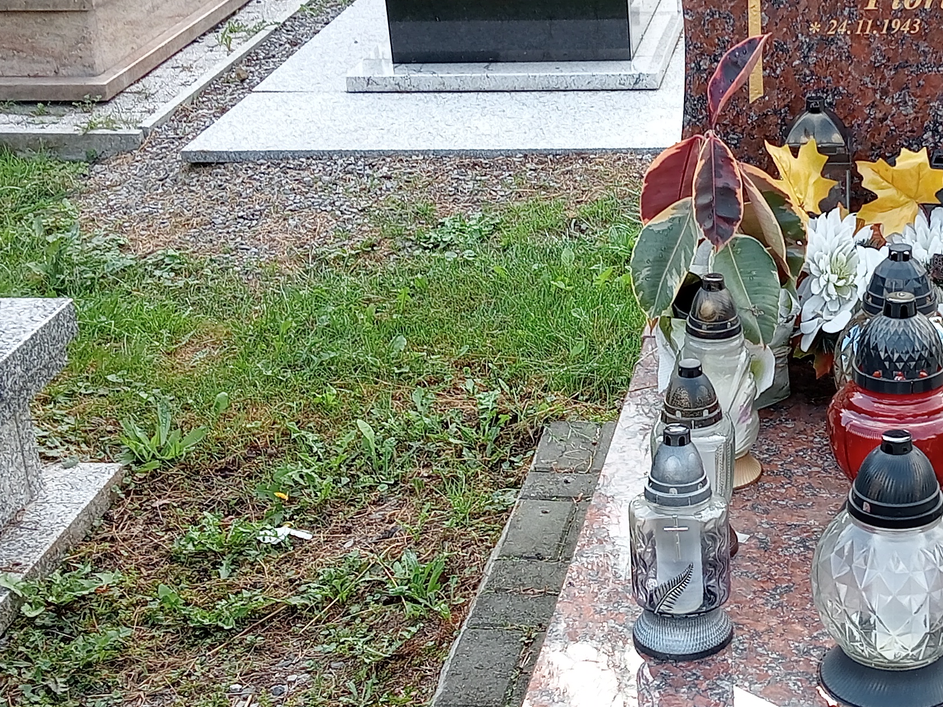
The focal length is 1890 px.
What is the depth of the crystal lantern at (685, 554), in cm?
204.6
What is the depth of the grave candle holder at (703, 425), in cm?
219.9
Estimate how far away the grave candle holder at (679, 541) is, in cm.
204.6
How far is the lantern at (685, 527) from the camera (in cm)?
204.6
